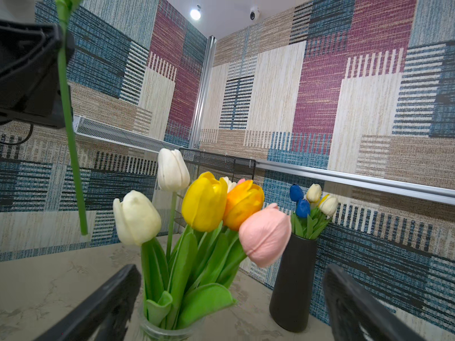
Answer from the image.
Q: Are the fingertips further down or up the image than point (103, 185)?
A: down
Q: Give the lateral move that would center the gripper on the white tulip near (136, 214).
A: left by 7.6 centimetres
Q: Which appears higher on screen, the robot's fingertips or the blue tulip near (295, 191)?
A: the blue tulip near (295, 191)
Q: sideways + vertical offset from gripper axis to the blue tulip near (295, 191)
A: right by 16.9 centimetres, then down by 18.1 centimetres
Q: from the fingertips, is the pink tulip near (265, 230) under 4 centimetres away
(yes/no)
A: no
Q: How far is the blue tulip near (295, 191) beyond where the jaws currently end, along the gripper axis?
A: approx. 34.8 centimetres
